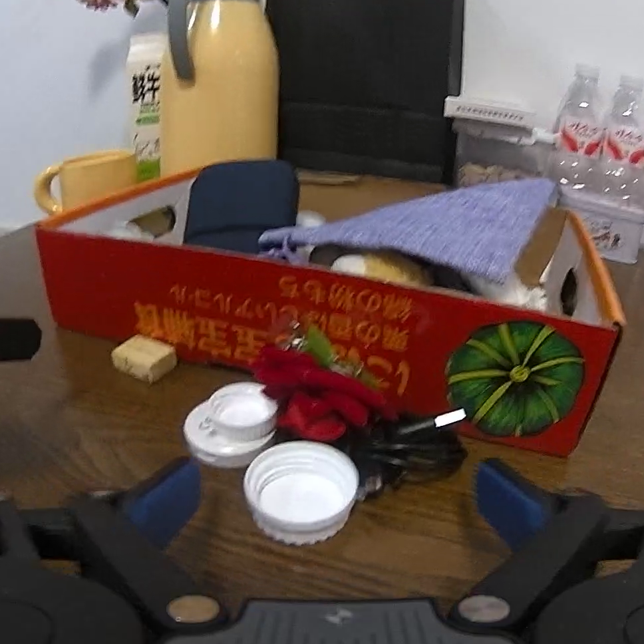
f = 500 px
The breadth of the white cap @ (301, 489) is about 4 cm.
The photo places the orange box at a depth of 19 cm.
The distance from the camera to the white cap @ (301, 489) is 17 cm.
